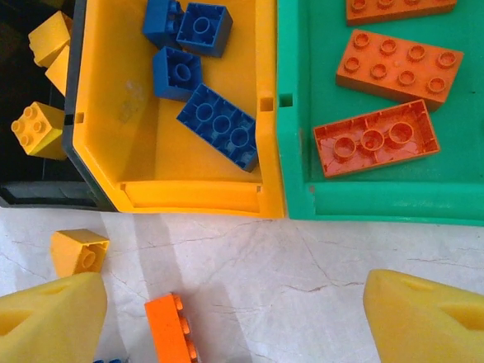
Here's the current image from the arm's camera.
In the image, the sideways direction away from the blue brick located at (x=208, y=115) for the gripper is right.
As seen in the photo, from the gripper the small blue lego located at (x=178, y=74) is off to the left.
